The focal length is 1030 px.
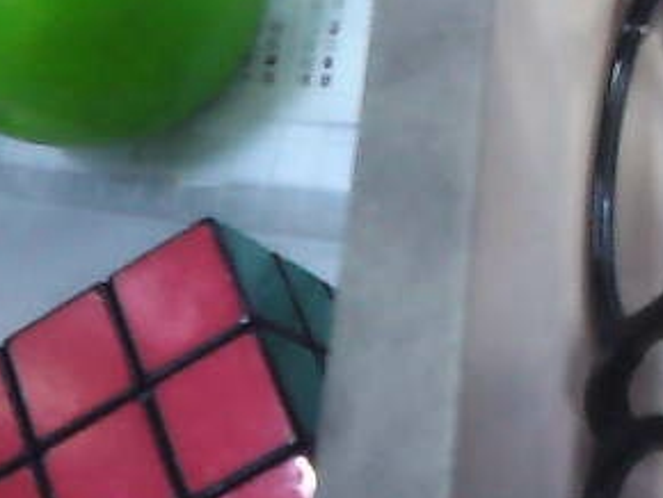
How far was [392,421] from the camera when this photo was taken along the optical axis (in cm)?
8.8

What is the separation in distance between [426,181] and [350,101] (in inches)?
4.53

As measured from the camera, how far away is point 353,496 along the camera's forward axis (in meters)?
0.087

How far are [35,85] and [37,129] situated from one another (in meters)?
0.015

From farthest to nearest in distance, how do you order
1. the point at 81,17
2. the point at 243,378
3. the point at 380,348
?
the point at 81,17
the point at 243,378
the point at 380,348

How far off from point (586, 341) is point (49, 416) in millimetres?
79

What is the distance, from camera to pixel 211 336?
0.476ft

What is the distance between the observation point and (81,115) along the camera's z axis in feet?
0.647

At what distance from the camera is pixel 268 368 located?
5.54 inches

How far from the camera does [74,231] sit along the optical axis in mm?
233

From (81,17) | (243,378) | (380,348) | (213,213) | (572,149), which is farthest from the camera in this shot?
(213,213)

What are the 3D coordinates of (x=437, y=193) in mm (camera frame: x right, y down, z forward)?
(10, -5, 95)

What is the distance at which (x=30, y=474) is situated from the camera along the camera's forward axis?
0.495ft

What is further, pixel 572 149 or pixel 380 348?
pixel 572 149

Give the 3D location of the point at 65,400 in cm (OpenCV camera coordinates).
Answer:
(-3.7, 2.2, 15.2)

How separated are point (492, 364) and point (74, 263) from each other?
0.152 metres

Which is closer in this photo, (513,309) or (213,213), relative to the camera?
(513,309)

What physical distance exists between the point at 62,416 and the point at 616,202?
0.082 meters

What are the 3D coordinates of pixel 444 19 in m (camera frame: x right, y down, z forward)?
(0.011, -0.023, 0.104)

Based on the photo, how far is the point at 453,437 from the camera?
8.4 cm

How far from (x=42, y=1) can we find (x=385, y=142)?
0.318 feet

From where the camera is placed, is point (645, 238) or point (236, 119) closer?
point (645, 238)

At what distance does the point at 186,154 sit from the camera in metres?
0.224
